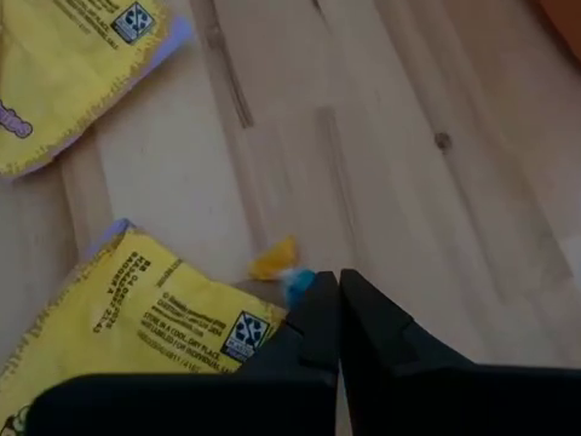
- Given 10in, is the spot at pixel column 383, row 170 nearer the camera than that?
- Yes.
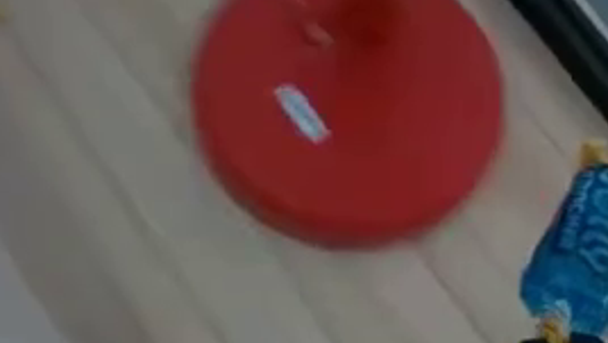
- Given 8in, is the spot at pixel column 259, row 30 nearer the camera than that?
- No.
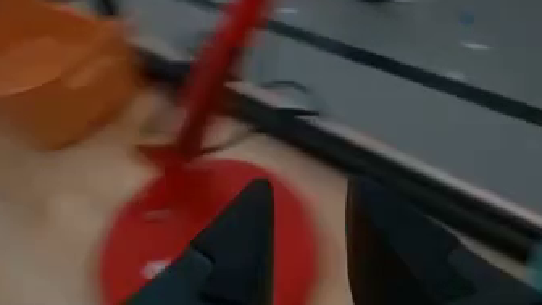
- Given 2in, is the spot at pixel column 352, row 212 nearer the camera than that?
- No.
